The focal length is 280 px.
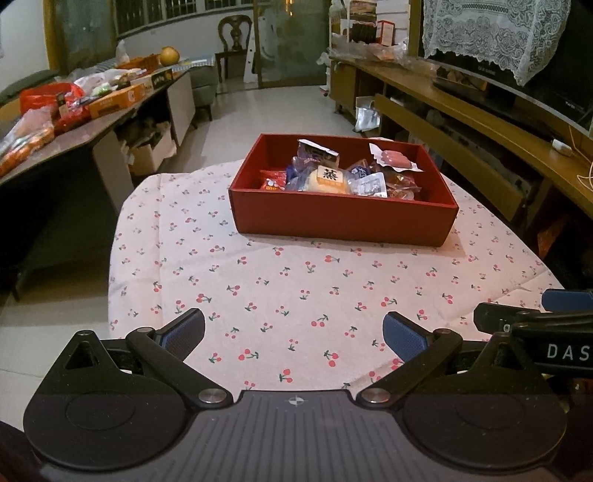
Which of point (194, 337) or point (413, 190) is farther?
point (413, 190)

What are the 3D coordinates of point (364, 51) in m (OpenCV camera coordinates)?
(0.314, -0.908, 1.008)

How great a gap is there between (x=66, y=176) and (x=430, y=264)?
26.18 inches

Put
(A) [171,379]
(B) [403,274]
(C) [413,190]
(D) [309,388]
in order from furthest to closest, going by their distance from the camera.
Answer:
(C) [413,190]
(B) [403,274]
(D) [309,388]
(A) [171,379]

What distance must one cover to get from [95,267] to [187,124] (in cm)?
88.9

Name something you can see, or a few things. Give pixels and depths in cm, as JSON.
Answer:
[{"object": "long dark table", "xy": [75, 139], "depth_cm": 41.1}, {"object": "cherry-print cloth", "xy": [296, 289], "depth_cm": 30.3}, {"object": "red box", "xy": [340, 216], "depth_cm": 33.0}, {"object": "chair", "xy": [233, 41], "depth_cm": 281.6}, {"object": "wooden TV bench", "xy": [481, 121], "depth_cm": 43.5}, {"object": "pink sausage pack", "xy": [394, 159], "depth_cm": 38.5}]

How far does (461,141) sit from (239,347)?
652 millimetres

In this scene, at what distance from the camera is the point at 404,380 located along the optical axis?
0.213ft

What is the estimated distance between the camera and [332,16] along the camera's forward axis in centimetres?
145.5

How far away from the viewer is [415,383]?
0.207ft

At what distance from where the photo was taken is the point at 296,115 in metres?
1.622

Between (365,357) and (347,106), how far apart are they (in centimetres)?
141.3

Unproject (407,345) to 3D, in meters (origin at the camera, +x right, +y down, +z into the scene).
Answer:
(0.049, 0.041, 0.109)

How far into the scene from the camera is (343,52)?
3.843 feet

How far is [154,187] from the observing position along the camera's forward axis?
1.442ft

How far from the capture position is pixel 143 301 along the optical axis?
278mm

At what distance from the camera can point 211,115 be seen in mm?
1605

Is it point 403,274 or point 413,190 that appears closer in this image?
point 403,274
